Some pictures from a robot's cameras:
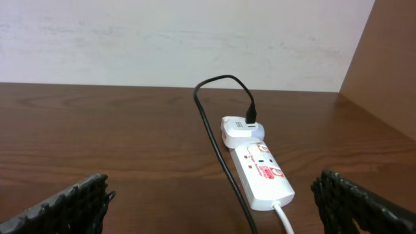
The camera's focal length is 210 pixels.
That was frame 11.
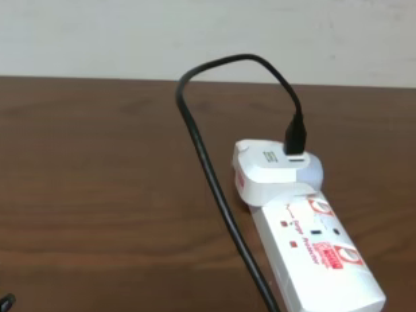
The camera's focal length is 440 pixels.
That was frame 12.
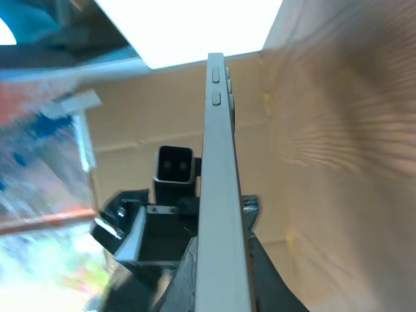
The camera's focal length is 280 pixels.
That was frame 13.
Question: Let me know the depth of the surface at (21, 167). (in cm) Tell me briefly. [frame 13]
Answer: 91.4 cm.

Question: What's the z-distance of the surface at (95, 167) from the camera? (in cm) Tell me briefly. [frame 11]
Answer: Maybe 32.2 cm.

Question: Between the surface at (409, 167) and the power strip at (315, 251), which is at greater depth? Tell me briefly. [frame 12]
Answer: Probably the surface at (409, 167).

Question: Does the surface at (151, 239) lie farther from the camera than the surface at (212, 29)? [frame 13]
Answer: no

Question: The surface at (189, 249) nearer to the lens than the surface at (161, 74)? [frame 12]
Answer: yes

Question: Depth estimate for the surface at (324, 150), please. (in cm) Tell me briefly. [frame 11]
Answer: Roughly 41.4 cm.

